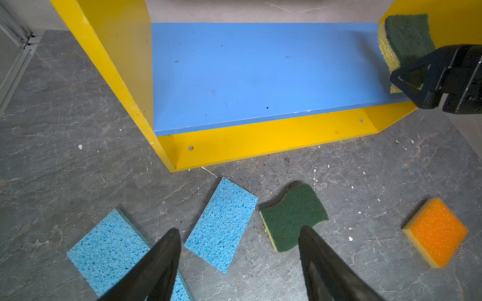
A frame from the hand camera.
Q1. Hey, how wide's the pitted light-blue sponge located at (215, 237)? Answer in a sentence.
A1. The pitted light-blue sponge located at (215, 237) is roughly 74 mm across.

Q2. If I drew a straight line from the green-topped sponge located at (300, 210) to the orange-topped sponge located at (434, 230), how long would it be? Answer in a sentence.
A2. The green-topped sponge located at (300, 210) and the orange-topped sponge located at (434, 230) are 274 mm apart.

